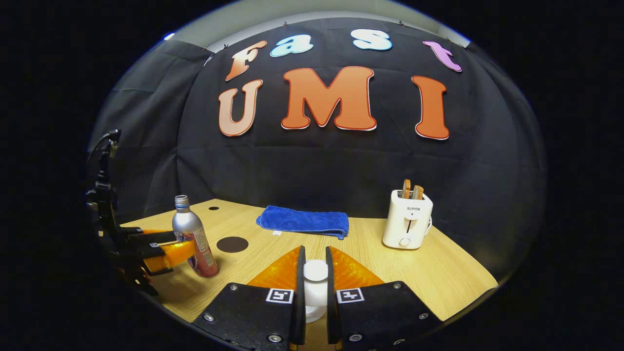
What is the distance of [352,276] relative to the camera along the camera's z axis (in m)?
0.086

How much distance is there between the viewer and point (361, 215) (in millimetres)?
599

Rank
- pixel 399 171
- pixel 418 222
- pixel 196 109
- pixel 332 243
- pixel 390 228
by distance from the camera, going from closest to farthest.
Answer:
pixel 418 222
pixel 390 228
pixel 332 243
pixel 399 171
pixel 196 109

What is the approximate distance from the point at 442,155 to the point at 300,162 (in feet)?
1.852

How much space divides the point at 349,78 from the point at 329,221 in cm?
61.7

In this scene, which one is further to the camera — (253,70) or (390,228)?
(253,70)

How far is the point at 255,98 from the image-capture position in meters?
0.583

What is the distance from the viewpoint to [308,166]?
0.601 m

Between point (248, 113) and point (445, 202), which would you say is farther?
point (248, 113)

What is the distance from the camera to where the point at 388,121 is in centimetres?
46.9

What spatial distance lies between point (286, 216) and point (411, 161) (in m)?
0.522

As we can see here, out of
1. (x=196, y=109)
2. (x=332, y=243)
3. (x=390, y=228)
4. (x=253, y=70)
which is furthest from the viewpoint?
(x=196, y=109)

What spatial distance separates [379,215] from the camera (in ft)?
1.894

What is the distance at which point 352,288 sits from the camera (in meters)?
0.071

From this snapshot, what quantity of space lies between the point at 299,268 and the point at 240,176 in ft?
2.292

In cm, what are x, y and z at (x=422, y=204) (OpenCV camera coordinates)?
(27.2, 7.1, 31.3)

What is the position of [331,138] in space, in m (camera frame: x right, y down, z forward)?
(0.064, -0.172, 0.548)

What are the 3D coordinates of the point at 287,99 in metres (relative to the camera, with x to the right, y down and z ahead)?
(-0.105, -0.370, 0.549)

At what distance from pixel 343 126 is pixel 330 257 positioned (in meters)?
0.507

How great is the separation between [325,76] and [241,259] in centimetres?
74.6

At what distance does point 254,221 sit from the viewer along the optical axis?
1.846 ft

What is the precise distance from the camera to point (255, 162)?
2.155ft

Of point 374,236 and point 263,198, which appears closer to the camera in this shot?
point 374,236
